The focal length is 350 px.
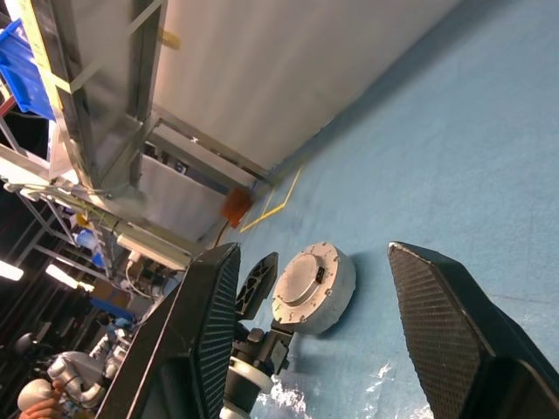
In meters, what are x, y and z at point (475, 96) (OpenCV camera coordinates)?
(0.201, -0.114, 0.342)

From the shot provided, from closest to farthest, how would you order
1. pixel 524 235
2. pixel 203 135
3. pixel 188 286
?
pixel 188 286 → pixel 524 235 → pixel 203 135

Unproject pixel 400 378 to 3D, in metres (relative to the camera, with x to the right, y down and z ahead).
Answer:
(0.090, 0.121, 0.245)

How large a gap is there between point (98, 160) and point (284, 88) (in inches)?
18.61

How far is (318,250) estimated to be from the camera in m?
0.385

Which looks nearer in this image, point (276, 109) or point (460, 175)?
point (460, 175)

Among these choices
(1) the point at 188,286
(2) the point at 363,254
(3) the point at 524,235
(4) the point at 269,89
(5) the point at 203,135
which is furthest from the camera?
(5) the point at 203,135

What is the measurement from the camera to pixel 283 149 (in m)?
0.927

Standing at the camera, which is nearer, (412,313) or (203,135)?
(412,313)

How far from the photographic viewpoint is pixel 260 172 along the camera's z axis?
3.398 ft

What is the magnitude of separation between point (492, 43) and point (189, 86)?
67.5 centimetres

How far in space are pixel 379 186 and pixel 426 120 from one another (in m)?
0.093

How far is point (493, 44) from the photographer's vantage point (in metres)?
0.359

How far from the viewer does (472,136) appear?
317 mm

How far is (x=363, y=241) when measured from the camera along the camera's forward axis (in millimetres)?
391

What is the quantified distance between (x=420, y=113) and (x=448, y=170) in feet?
0.435

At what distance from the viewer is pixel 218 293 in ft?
0.243

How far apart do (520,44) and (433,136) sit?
4.31 inches

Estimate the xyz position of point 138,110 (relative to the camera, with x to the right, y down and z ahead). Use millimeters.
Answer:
(-368, -268, 924)

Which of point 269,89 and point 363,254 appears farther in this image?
point 269,89

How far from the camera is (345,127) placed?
0.668 meters

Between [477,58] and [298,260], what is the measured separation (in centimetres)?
29.8

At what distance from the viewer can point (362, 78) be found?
650mm
